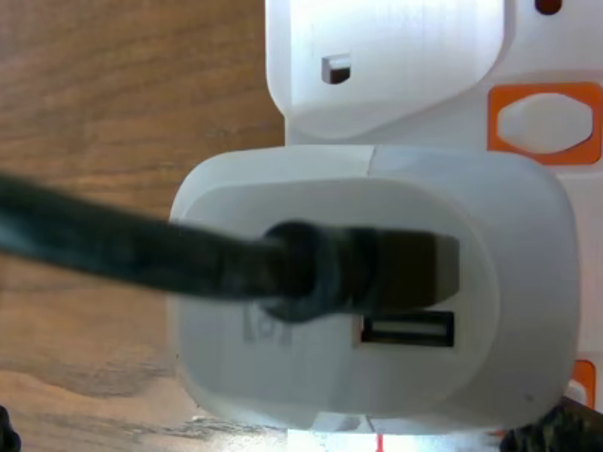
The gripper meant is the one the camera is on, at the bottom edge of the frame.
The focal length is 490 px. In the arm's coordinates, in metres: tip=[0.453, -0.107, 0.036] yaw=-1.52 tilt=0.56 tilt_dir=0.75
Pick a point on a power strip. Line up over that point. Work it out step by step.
Power strip: pixel (466, 74)
Going straight down, the gripper lands at: (312, 390)
Gap right in the image ≈ 0.039 m
Gap up in the image ≈ 0.072 m
Image right, in the arm's axes = (cos(yaw), sin(yaw)) = (cos(-1.52), sin(-1.52)) = (0.051, -0.999)
Image up, in the arm's axes = (-sin(yaw), cos(yaw)) = (0.999, 0.051)
Move = gap right * image right + gap up * image up = 0.039 * (0.051, -0.999) + 0.072 * (0.999, 0.051) = (0.074, -0.035) m
Goal = tip + move = (0.453, -0.107) + (0.074, -0.035) = (0.527, -0.142) m
Length of the move = sqrt(0.074^2 + (-0.035)^2) = 0.082 m
Lined up to begin with (within 0.02 m)? 0.082 >= 0.02, so no
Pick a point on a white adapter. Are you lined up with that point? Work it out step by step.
White adapter: pixel (459, 366)
Going straight down, the gripper lands at: (312, 390)
Gap right in the image ≈ 0.037 m
Gap up in the image ≈ 0.021 m
Image right, in the arm's axes = (cos(yaw), sin(yaw)) = (cos(-1.52), sin(-1.52)) = (0.051, -0.999)
Image up, in the arm's axes = (-sin(yaw), cos(yaw)) = (0.999, 0.051)
Move = gap right * image right + gap up * image up = 0.037 * (0.051, -0.999) + 0.021 * (0.999, 0.051) = (0.023, -0.036) m
Goal = tip + move = (0.453, -0.107) + (0.023, -0.036) = (0.476, -0.143) m
Length of the move = sqrt(0.023^2 + (-0.036)^2) = 0.043 m
Lined up (within 0.02 m)? 0.043 >= 0.02, so no
